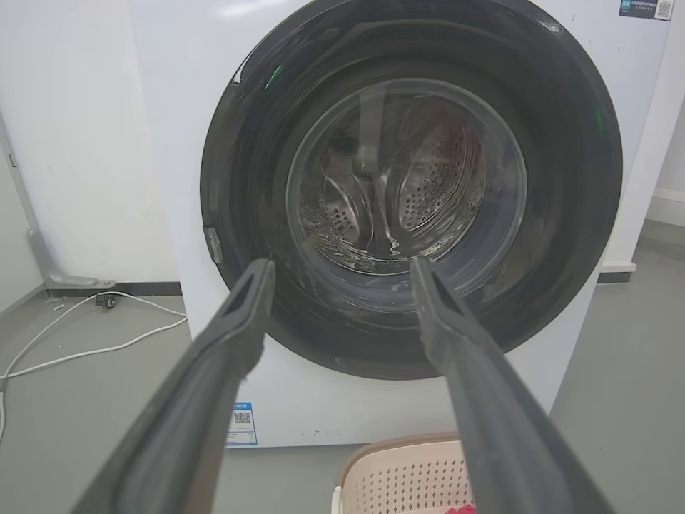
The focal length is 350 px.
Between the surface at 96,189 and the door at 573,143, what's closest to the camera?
the door at 573,143
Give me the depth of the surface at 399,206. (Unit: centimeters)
52 centimeters
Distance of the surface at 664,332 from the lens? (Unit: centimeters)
97 centimeters
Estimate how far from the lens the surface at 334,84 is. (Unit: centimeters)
38 centimeters
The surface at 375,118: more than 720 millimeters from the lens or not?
no
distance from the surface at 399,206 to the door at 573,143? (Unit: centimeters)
23 centimeters
